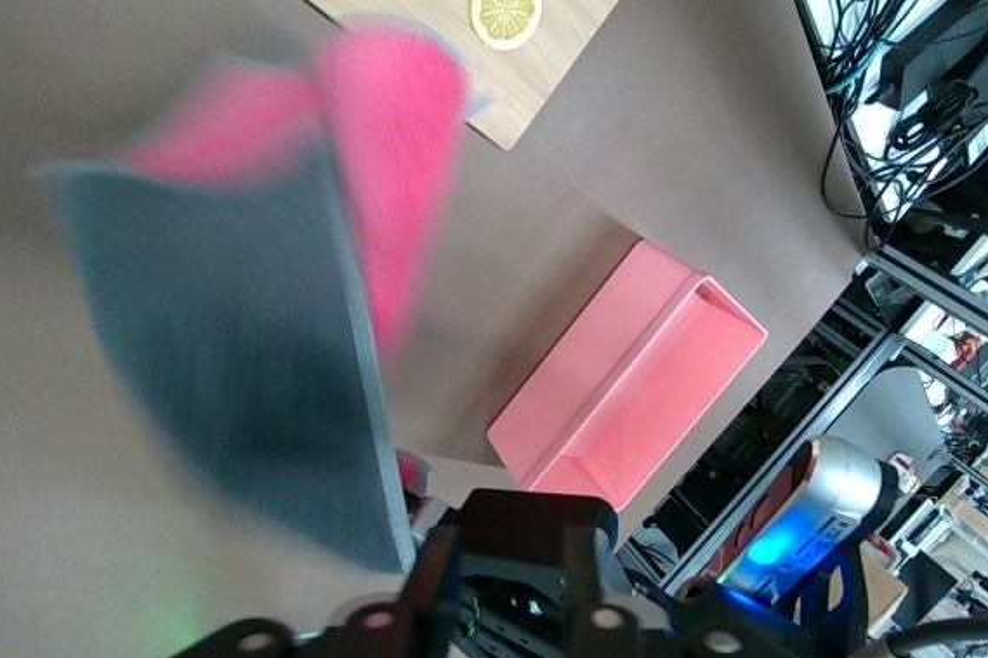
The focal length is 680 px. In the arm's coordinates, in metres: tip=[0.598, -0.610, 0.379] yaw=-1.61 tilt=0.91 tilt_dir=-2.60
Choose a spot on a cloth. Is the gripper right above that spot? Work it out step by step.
Cloth: at (237, 341)
Where the gripper would land: (327, 305)
Gap right in the picture ≈ -0.030 m
Gap up in the picture ≈ -0.018 m
Picture right, in the arm's axes = (cos(yaw), sin(yaw)) = (cos(-1.61), sin(-1.61)) = (-0.039, -0.999)
Picture up, in the arm's axes = (-sin(yaw), cos(yaw)) = (0.999, -0.039)
Move = gap right × picture right + gap up × picture up = -0.030 × (-0.039, -0.999) + (-0.018) × (0.999, -0.039) = (-0.017, 0.031) m
New position = tip + move = (0.598, -0.610) + (-0.017, 0.031) = (0.581, -0.579) m
Length of the move = √((-0.017)² + 0.031²) = 0.035 m
Lined up (within 0.02 m)? 0.035 ≥ 0.02, so no
